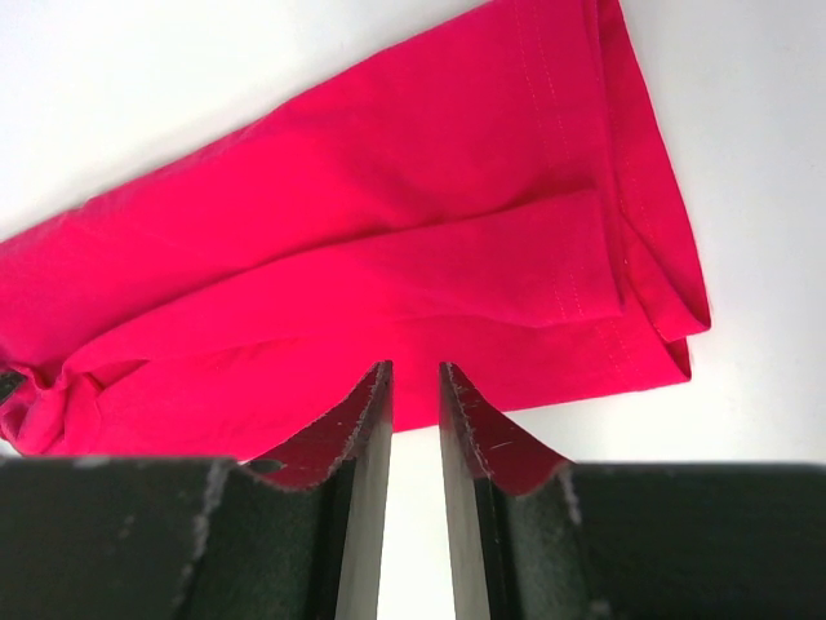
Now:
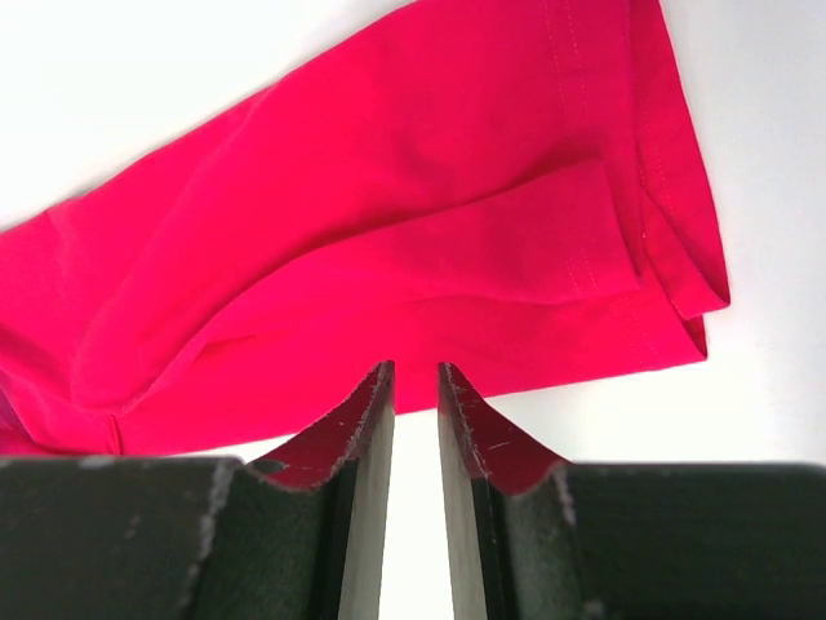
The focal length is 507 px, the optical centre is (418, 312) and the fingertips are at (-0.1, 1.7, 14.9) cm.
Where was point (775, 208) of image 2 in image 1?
[749, 235]
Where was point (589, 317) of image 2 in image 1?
[576, 339]
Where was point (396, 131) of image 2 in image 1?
[386, 158]
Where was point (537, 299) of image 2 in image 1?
[526, 320]
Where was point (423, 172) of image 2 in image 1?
[412, 197]
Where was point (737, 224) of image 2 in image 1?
[714, 251]
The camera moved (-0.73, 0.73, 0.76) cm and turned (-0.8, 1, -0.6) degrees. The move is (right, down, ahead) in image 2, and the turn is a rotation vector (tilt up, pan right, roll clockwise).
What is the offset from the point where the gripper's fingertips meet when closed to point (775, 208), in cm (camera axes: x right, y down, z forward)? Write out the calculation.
Match in image 1: (749, 235)
Lens distortion: small
Corrected for the turn = (749, 235) rotated by (0.8, -1, 0.6) degrees = (738, 232)
Shift in x = 738 − 775 = -37 px
Pixels from centre = 738 − 418 = 320 px
Depth = (focal length × move right − pixels from centre × move ahead) / shift = (507 × (-0.73) − 320 × 0.76) / (-37) = (-370.11 − 243.2) / (-37) = -613.31 / (-37) = 16.6 cm
Right of the camera = (x − centre x) × depth / focal length = (775 − 418) × 16.6 / 507 = 11.7 cm
Down from the camera = (y − centre y) × depth / focal length = (208 − 312) × 16.6 / 507 = -3.4 cm
Offset = (right, down, depth) − fingertips = (11.7, -3.4, 16.6) − (-0.1, 1.7, 14.9) = (11.8, -5.1, 1.7) cm
Would closing now pinch that exact spot? no
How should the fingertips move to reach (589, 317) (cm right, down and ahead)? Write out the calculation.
Match in image 1: (576, 339)
Lens distortion: small
Corrected for the turn = (576, 339) rotated by (0.8, -1, 0.6) degrees = (566, 333)
Shift in x = 566 − 589 = -23 px
Pixels from centre = 566 − 418 = 148 px
Depth = (focal length × move right − pixels from centre × move ahead) / shift = (507 × (-0.73) − 148 × 0.76) / (-23) = (-370.11 − 112.48) / (-23) = -482.59 / (-23) = 21.0 cm
Right of the camera = (x − centre x) × depth / focal length = (589 − 418) × 21.0 / 507 = 7.1 cm
Down from the camera = (y − centre y) × depth / focal length = (317 − 312) × 21.0 / 507 = 0.2 cm
Offset = (right, down, depth) − fingertips = (7.1, 0.2, 21.0) − (-0.1, 1.7, 14.9) = (7.2, -1.5, 6.1) cm
Would closing now pinch that exact spot? no
